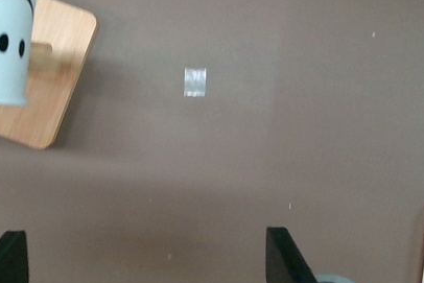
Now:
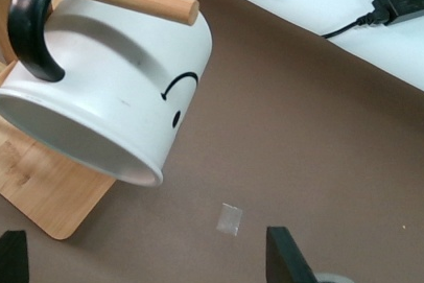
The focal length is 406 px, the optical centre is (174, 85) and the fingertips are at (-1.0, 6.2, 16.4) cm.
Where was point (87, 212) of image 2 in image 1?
[59, 117]
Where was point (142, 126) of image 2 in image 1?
out of view
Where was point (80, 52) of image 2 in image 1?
out of view
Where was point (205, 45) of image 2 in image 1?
out of view
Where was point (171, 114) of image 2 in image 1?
out of view
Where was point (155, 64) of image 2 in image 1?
out of view
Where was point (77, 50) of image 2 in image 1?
out of view
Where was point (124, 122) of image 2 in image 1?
out of view
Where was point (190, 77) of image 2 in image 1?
out of view
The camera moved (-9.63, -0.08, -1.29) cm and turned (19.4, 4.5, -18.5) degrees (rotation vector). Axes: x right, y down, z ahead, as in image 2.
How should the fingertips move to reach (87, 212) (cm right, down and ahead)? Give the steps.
Match in image 1: (59, 117)
Lens distortion: small
Without the rotation = (59, 117) rotated by (-19.4, -4.5, 18.5) degrees = (-14, 216)
Parallax in x = -14 - 87 = -101 px
Pixels from centre = -14 - 174 = -188 px
Depth = (focal length · move right - pixels from centre · move ahead) / parallax = (406 · (-9.63) - (-188) · (-1.29)) / (-101) = (-3909.78 - 242.52) / (-101) = -4152.3 / (-101) = 41.1 cm
Right of the camera ≈ -8.9 cm
Down from the camera ≈ 13.0 cm
Offset = (right, down, depth) - fingertips = (-8.9, 13.0, 41.1) - (-1.0, 6.2, 16.4) = (-7.9, 6.8, 24.7) cm
Is that point where the fingertips would close? no
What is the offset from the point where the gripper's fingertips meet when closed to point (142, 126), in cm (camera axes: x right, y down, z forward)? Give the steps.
Match in image 1: out of view, so can't triangulate
Depth ≈ 17.6 cm
Right of the camera = (x - centre x) · depth / focal length = (142 - 174) · 17.6 / 406 = -1.4 cm
Down from the camera = (y - centre y) · depth / focal length = (126 - 85) · 17.6 / 406 = 1.8 cm
Offset = (right, down, depth) - fingertips = (-1.4, 1.8, 17.6) - (-1.0, 6.2, 16.4) = (-0.4, -4.4, 1.2) cm
Is that point where the fingertips would close? no
